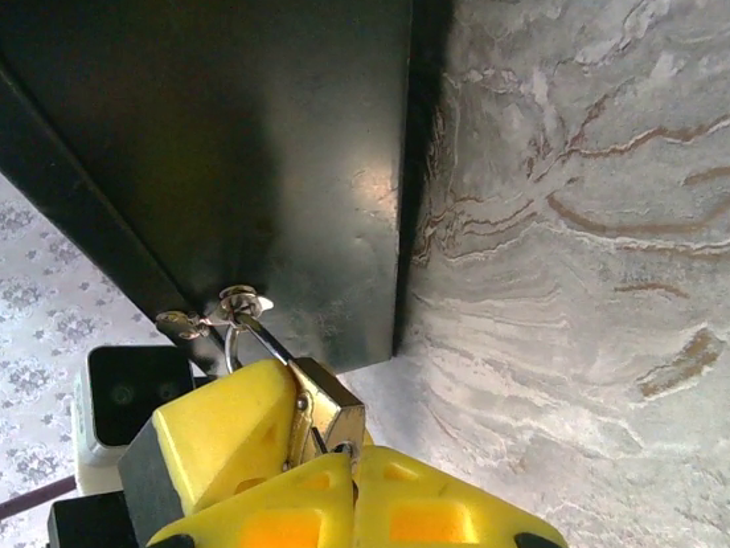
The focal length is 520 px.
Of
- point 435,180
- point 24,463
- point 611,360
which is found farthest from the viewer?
point 24,463

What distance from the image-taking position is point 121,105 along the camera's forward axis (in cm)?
9.7

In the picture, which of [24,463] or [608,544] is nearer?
[608,544]

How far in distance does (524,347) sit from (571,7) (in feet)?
0.29

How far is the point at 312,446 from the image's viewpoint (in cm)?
12.6

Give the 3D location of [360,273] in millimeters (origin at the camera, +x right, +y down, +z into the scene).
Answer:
(-2, 0, 187)

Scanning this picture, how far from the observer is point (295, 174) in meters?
0.13

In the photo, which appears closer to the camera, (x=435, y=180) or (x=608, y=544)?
(x=608, y=544)

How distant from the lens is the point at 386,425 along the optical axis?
0.32 meters

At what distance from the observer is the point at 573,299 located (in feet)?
0.42

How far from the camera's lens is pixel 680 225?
0.10 meters

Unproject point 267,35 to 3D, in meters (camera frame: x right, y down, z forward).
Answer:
(-0.019, -0.046, 0.098)

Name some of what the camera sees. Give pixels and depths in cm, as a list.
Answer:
- padlock (335, 408): 12.2 cm
- key (319, 440): 12.5 cm

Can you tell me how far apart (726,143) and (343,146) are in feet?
0.26

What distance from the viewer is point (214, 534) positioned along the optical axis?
0.06 meters

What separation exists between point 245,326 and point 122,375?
0.07 metres

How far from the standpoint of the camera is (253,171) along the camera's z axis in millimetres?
125
